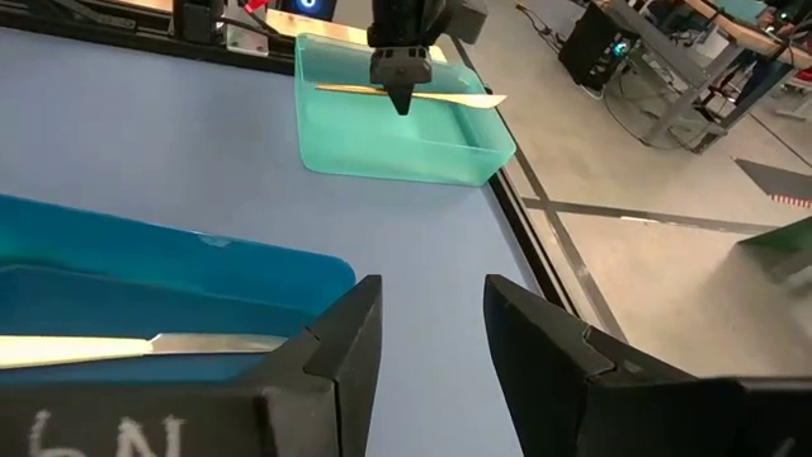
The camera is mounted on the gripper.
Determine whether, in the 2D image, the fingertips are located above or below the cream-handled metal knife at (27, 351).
above
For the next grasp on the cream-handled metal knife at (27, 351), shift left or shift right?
left
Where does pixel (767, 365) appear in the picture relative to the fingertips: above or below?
below
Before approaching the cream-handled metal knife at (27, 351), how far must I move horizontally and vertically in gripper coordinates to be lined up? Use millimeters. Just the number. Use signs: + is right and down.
[-247, 110]
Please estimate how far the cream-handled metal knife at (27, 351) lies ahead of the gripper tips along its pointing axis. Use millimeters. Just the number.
117
